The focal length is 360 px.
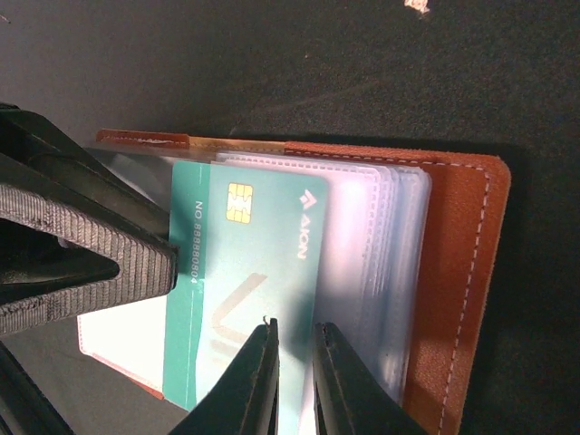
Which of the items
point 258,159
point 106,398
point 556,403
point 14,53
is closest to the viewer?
point 556,403

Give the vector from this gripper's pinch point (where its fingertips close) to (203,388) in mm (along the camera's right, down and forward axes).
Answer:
(-30, 22, 20)

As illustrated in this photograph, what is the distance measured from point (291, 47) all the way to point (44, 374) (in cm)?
23.7

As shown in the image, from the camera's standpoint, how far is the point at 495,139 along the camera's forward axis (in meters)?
0.08

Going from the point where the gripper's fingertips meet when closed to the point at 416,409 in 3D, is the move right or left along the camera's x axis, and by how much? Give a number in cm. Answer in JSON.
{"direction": "right", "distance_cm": 3.0}

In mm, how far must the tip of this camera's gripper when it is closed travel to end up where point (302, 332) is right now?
3

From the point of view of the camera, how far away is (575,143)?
0.237 feet

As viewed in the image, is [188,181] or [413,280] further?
[188,181]

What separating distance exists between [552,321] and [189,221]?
99 millimetres

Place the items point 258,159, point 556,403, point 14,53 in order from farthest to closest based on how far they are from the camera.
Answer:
point 14,53
point 258,159
point 556,403

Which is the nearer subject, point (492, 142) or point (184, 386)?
point (492, 142)

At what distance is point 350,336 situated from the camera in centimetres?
8.9

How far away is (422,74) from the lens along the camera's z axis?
0.289ft

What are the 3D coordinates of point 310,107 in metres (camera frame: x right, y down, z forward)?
(0.007, -0.033, 0.106)

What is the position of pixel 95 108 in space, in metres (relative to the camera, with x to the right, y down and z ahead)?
(-0.093, -0.054, 0.172)

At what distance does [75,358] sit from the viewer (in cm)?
19.3

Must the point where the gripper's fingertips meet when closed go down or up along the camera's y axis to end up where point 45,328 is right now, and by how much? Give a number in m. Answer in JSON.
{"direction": "down", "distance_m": 0.033}

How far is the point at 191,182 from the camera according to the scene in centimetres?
11.3

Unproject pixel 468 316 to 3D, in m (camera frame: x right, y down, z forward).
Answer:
(0.043, 0.023, 0.082)

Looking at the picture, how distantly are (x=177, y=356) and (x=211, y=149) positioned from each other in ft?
0.23

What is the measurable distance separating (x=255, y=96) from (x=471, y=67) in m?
0.06

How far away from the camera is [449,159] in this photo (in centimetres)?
8.3

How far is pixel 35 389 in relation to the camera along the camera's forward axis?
226 mm

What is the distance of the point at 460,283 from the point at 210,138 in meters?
0.09

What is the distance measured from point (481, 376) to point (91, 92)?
7.69 inches

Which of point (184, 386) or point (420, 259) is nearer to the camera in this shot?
point (420, 259)

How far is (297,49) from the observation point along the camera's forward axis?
0.354 feet
